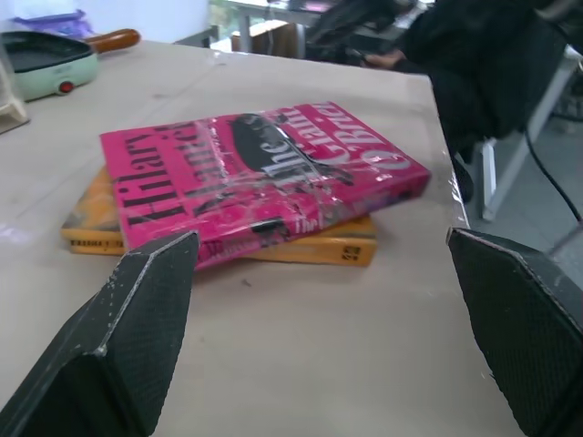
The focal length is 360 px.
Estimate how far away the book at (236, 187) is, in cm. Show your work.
Real span ≈ 22.4 cm
Endpoints: (117, 205), (415, 161)
Apparent span = √((415 - 117)² + (205 - 161)²) = 301 px
Distance from the camera = focal length · real span / apparent span = 360 · 22.4 / 301 = 26.8 cm
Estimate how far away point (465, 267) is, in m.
0.093
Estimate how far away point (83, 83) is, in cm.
52.4
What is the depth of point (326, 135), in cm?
32.6
